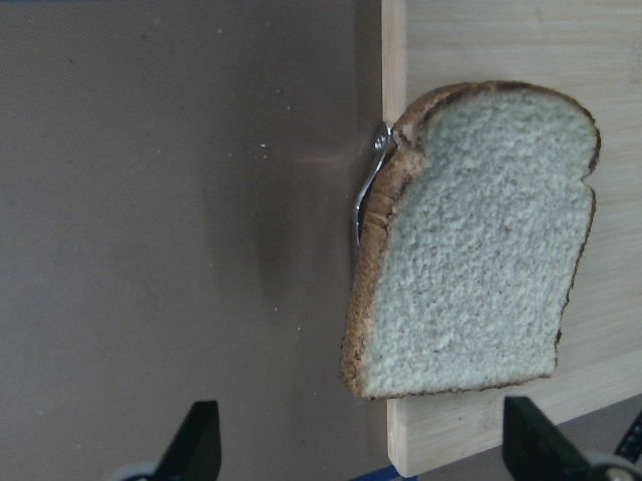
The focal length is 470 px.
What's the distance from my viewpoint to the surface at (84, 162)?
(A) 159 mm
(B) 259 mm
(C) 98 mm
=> A
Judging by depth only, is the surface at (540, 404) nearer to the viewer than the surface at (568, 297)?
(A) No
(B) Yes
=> A
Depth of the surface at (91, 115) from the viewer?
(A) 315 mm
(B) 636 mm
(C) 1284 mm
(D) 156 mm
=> D
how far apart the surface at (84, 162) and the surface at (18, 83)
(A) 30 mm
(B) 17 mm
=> A
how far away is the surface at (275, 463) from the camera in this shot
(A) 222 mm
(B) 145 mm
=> A
